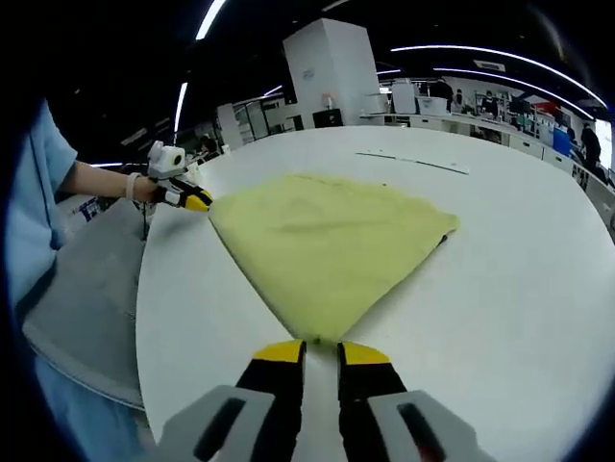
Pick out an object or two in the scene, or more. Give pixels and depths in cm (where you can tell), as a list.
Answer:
- garment (332, 245): 19.3 cm
- thin pale strip (413, 162): 38.3 cm
- table (518, 269)

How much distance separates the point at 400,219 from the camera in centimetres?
20.9

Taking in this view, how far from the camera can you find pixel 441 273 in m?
0.15

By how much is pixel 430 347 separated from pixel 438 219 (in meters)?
0.15

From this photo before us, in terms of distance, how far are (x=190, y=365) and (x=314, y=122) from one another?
3.06m

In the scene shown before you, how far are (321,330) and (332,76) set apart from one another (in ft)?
9.99

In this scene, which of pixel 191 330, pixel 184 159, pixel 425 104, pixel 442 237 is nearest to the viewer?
pixel 191 330

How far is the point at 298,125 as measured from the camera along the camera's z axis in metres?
3.08

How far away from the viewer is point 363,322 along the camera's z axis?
0.13m

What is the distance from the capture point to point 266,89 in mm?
4415

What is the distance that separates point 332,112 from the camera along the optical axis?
2296 millimetres

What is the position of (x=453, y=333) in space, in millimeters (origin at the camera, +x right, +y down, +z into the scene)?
(91, 58, 107)

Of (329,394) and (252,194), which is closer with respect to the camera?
(329,394)

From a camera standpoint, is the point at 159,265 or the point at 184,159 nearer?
the point at 159,265

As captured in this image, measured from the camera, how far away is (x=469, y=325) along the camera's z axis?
10.6 cm

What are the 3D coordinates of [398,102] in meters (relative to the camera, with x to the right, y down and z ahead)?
(0.939, -1.710, 1.819)

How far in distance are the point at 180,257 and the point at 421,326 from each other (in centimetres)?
31.5

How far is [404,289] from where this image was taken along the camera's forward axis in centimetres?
14.6
